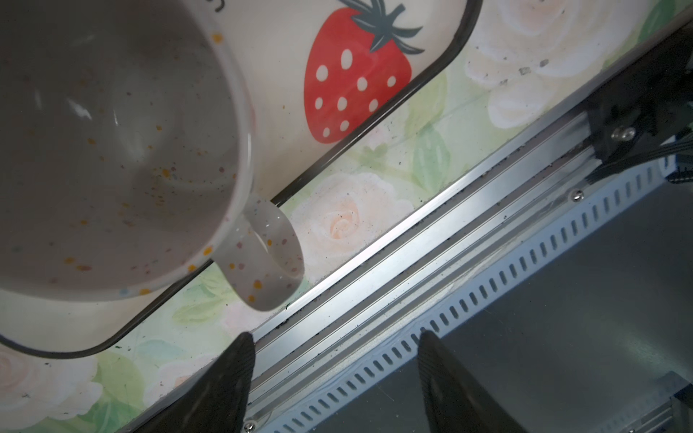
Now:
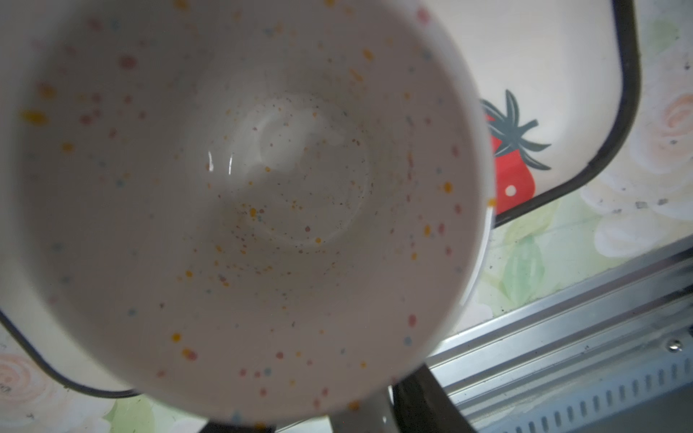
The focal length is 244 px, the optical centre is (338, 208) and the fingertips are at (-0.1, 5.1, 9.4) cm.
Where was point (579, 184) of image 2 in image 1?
[450, 59]
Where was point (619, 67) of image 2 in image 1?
out of view
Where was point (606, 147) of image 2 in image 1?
[467, 14]
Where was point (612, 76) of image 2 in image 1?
out of view
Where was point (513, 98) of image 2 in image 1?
out of view
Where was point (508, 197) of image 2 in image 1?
[389, 88]
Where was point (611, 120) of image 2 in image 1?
out of view
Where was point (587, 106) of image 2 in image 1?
out of view
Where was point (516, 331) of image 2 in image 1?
[439, 217]
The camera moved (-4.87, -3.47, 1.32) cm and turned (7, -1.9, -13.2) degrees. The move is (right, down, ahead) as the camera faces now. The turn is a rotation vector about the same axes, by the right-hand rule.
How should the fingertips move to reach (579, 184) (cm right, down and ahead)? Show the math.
In image 1: (450, 59)
Lens distortion: small
With the camera's turn undone = (450, 59) rotated by (-7, 1.9, 13.2) degrees = (480, 123)
Parallax in x = 480 - 579 = -99 px
Pixels from centre = 480 - 338 = 142 px
Depth = (focal length * move right - pixels from centre * move ahead) / parallax = (244 * (-4.87) - 142 * 1.32) / (-99) = (-1188.28 - 187.44) / (-99) = -1375.72 / (-99) = 13.9 cm
Right of the camera ≈ 13.9 cm
Down from the camera ≈ -1.3 cm
From the fingertips = (right, down, depth) - fingertips = (13.9, -1.3, 13.9) - (-0.1, 5.1, 9.4) = (14.0, -6.4, 4.5) cm
Would closing now pinch that exact spot? no
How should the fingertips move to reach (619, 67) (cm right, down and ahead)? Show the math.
In image 1: out of view, so can't triangulate
Estimated depth ≈ 12.5 cm
Right of the camera ≈ 14.5 cm
Down from the camera ≈ -6.8 cm
From the fingertips = (right, down, depth) - fingertips = (14.5, -6.8, 12.5) - (-0.1, 5.1, 9.4) = (14.6, -11.9, 3.1) cm
Would closing now pinch that exact spot? no
